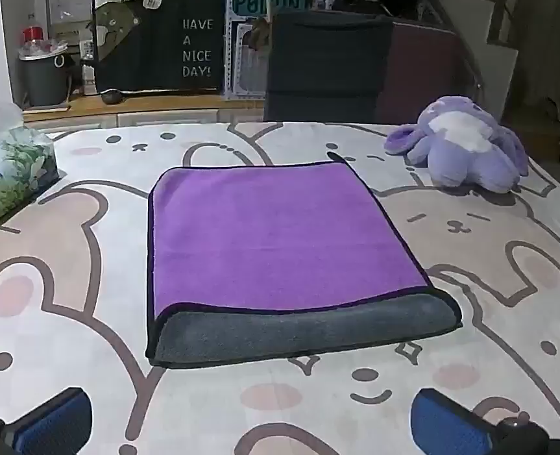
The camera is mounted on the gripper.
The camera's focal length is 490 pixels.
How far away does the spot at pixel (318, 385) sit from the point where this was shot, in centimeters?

39 cm.

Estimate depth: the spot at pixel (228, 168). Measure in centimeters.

66 cm.

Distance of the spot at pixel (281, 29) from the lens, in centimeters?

129 cm.

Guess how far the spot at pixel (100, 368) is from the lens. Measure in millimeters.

375 mm.

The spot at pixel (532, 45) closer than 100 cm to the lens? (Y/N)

N.

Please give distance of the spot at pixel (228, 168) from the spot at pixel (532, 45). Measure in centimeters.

294 cm.

